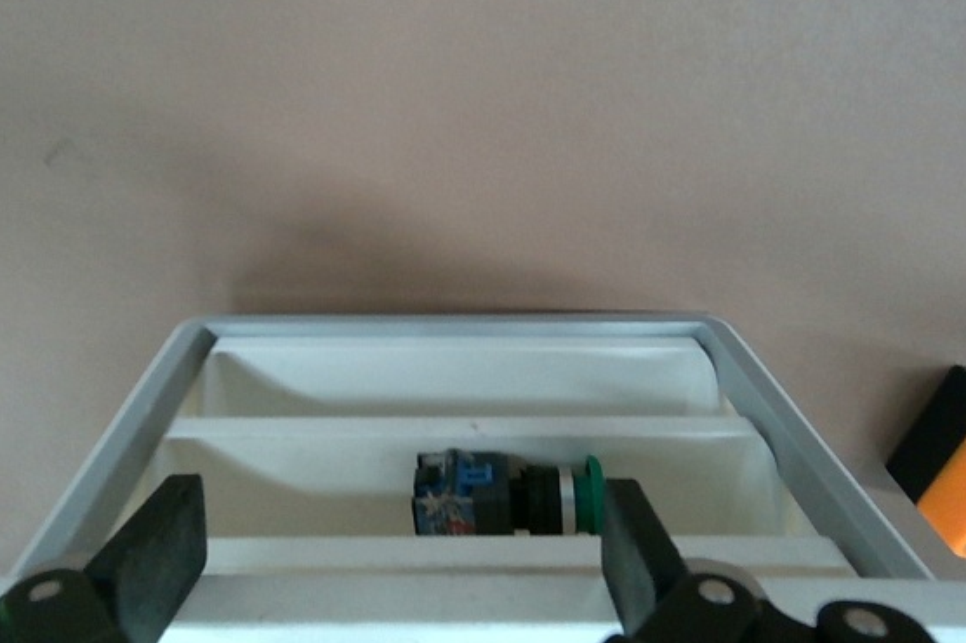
**From the camera, how far is the drawer seen at [459, 331]?**
about 13.7 in

**The drawer seen at [459, 331] is the target. How far do I shift sideways and vertically to align?**
0.7 in to the right, 0.4 in up

**Determine whether the green-capped push button seen at [513, 492] is within 2 in of the end-effector fingertips.**
no

